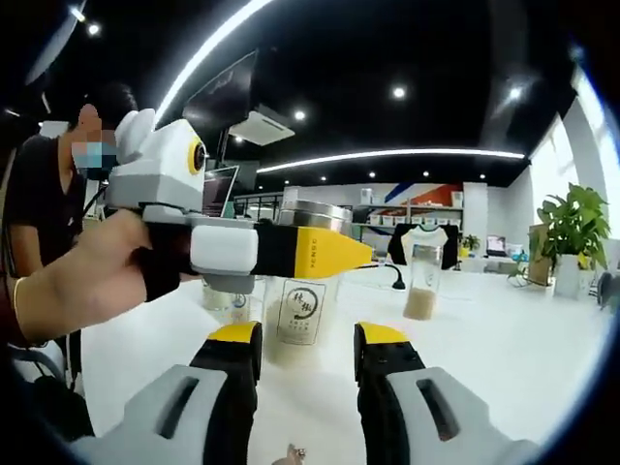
Give the depth of the seasoning bottle seen at 300,305 relative to the camera.
[A] 0.36 m [B] 0.21 m [C] 0.62 m [D] 0.13 m
[D] 0.13 m
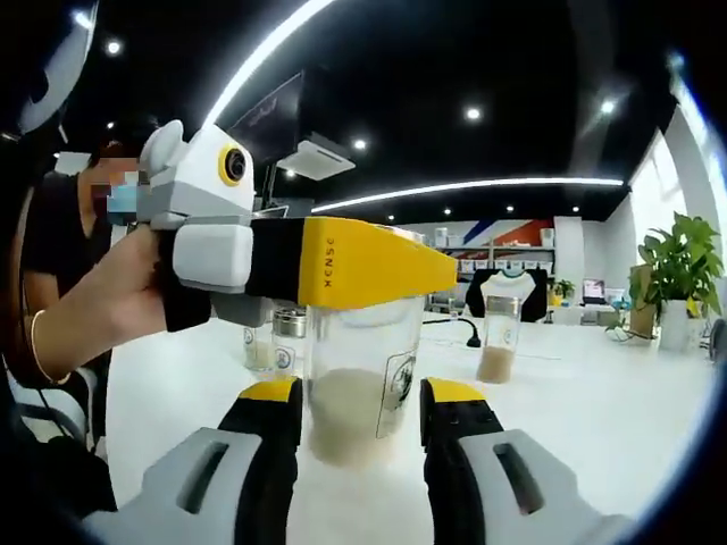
Give the depth of the point at 414,124 relative to the camera.
[A] 1.43 m [B] 2.63 m
[B] 2.63 m
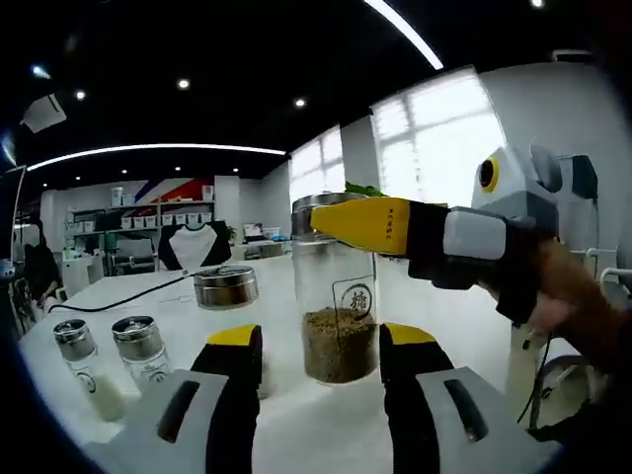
Give the depth of the point at 443,246 relative to the camera.
[A] 0.08 m [B] 0.05 m [C] 0.13 m [D] 0.03 m
[A] 0.08 m
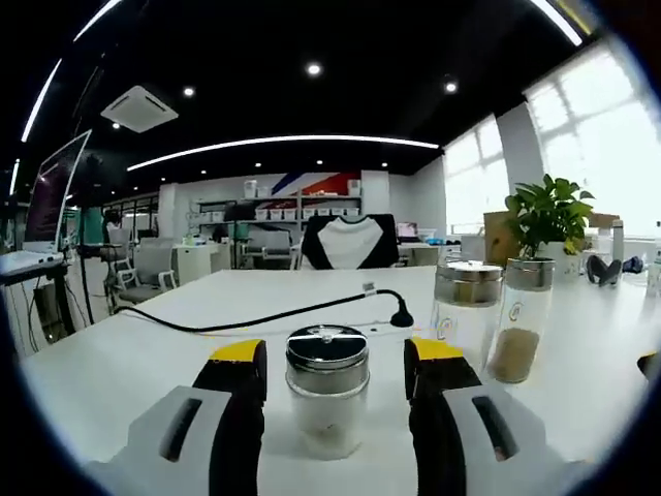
Give the depth of the point at 494,165 relative to the camera.
[A] 2.35 m [B] 1.39 m [C] 3.97 m
[A] 2.35 m
